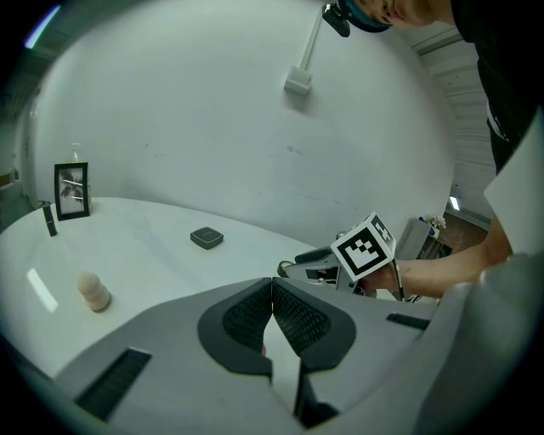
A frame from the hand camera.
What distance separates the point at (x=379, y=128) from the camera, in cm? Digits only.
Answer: 44.3
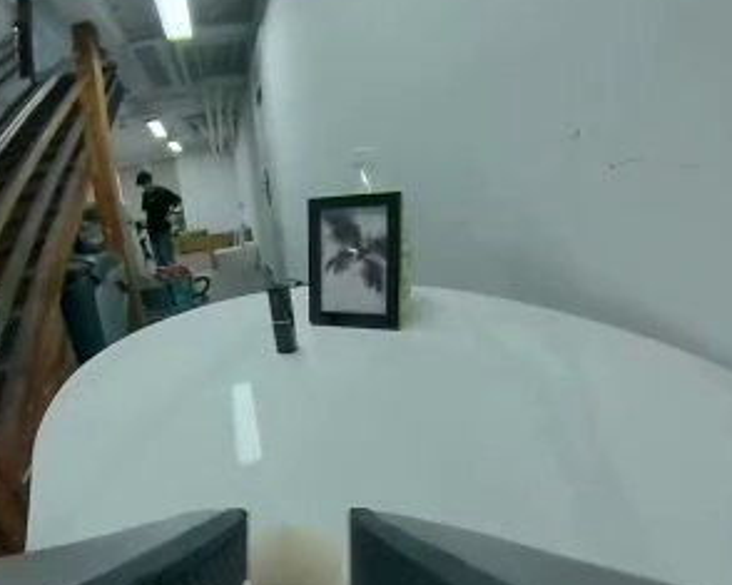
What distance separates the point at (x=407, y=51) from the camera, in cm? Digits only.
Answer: 80.5
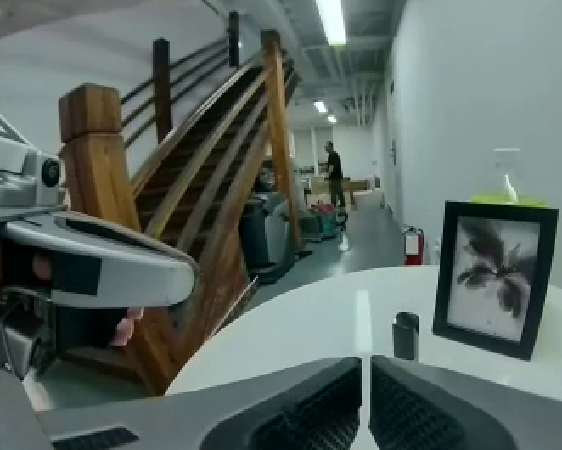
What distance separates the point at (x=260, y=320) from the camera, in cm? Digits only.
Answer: 37.4
